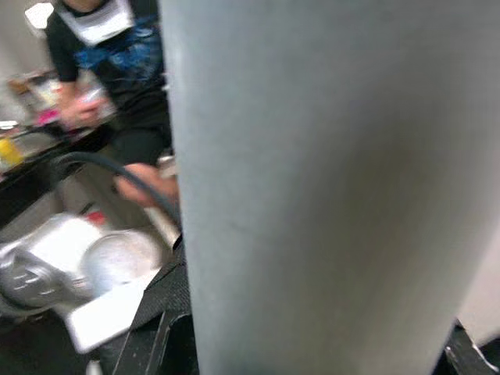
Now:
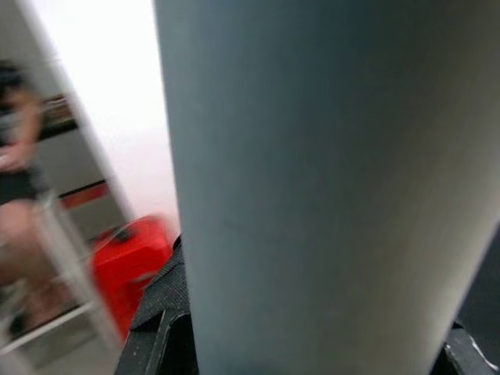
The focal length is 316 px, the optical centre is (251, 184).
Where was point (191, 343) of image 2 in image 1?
on the gripper
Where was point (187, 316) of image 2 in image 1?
on the gripper
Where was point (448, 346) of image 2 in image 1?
on the gripper
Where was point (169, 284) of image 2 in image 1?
on the gripper
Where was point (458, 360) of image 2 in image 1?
on the gripper
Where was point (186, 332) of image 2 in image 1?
on the gripper
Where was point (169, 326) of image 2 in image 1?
on the gripper
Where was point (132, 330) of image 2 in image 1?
on the gripper
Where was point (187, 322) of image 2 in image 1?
on the gripper
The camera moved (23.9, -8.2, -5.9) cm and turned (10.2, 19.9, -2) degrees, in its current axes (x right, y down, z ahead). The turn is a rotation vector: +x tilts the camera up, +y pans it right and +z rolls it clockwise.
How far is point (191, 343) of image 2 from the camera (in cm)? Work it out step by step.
In image 1: it moves with the camera, so can't triangulate
Depth ≈ 6.6 cm
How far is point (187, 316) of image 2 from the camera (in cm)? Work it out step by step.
In image 1: it moves with the camera, so can't triangulate
Depth ≈ 6.4 cm
